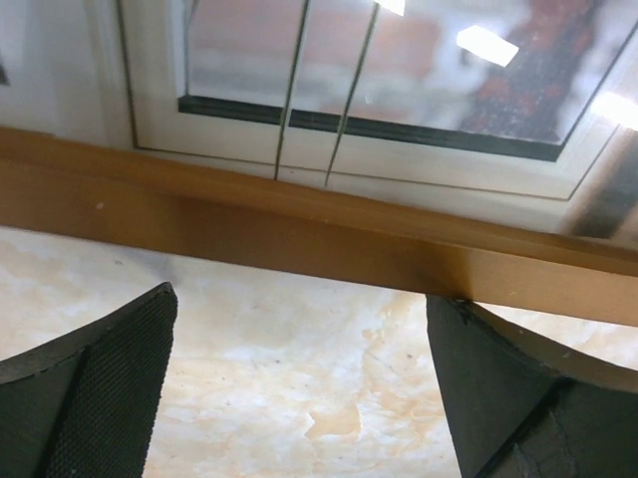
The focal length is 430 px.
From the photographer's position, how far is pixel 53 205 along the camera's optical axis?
11.2 cm

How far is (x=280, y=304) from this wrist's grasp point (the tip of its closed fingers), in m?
0.017

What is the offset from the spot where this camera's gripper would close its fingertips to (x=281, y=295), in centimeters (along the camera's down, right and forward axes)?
(0.1, -0.8, 1.0)

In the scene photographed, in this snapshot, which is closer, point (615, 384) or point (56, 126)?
point (615, 384)

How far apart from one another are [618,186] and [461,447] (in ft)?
0.282

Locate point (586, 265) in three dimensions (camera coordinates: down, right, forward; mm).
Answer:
(8, 80, 131)

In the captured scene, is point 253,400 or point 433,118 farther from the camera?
point 253,400

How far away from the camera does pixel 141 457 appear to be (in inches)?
4.54

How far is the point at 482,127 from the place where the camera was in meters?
0.112

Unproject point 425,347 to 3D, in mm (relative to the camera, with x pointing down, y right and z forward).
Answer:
(46, 45, 184)

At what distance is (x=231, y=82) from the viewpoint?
0.103 metres

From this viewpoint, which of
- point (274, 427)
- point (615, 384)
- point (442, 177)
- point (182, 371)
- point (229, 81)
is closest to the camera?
point (615, 384)

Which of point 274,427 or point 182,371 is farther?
point 274,427

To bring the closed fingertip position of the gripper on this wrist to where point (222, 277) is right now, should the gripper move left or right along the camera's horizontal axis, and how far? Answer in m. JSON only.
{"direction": "left", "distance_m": 0.028}

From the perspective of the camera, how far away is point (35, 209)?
112 mm

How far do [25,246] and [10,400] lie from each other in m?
0.094

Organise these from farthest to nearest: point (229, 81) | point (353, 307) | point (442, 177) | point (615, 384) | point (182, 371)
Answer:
point (182, 371)
point (353, 307)
point (442, 177)
point (229, 81)
point (615, 384)

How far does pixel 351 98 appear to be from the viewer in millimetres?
106

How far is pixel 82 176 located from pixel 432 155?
0.300 ft

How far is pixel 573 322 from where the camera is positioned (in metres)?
0.176

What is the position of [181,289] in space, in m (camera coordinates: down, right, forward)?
(0.018, -0.050, 0.154)

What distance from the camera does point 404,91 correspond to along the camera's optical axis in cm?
10.5

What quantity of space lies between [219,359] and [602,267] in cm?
14.6

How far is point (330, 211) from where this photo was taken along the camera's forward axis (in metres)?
0.120

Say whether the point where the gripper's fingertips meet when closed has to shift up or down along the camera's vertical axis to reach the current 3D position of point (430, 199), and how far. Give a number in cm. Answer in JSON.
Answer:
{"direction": "up", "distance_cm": 3.1}

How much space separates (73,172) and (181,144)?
2.8 centimetres

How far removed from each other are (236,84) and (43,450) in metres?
0.085
